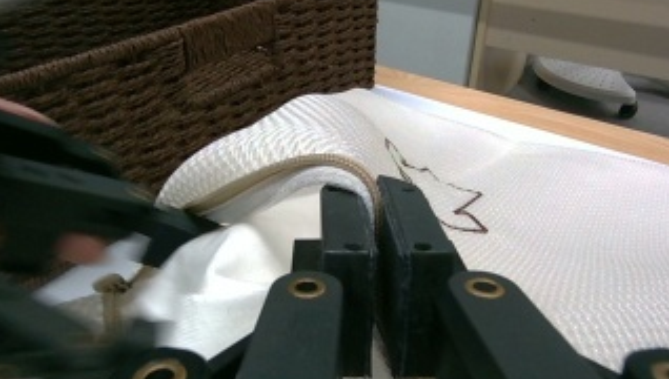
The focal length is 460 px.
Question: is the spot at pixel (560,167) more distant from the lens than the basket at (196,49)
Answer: Yes.

